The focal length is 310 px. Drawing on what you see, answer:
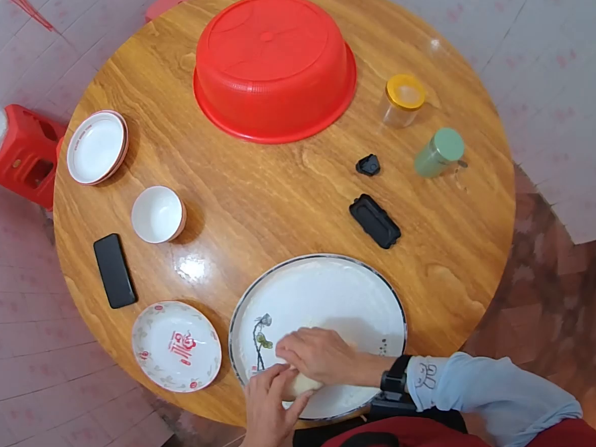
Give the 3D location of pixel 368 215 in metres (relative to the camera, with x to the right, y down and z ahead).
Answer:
(0.142, -0.016, 0.614)

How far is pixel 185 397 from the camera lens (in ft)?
1.888

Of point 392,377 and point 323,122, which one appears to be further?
point 323,122

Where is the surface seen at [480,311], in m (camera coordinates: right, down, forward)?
(0.418, 0.203, 0.599)

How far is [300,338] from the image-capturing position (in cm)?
44.9

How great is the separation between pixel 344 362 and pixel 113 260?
540 mm

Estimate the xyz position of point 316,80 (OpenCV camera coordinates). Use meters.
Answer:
(0.042, -0.275, 0.559)

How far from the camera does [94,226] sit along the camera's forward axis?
635 millimetres

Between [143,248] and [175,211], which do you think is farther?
[143,248]

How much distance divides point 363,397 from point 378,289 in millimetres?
235

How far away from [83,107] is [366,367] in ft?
3.088

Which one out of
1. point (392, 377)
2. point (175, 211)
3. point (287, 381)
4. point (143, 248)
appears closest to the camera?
point (392, 377)

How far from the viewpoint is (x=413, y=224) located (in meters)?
0.625

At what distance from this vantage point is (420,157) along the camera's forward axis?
0.588m

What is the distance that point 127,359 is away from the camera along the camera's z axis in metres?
0.608

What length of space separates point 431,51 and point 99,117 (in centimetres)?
89.8

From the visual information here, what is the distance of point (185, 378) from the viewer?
0.573m

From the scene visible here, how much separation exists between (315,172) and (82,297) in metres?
0.636

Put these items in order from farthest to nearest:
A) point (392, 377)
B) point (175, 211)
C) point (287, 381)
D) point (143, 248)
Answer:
point (143, 248) → point (175, 211) → point (287, 381) → point (392, 377)

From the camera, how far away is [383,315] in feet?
1.907

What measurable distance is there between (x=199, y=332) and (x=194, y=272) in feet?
0.422

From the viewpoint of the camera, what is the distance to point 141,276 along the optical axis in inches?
24.28

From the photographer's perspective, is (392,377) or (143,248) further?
(143,248)
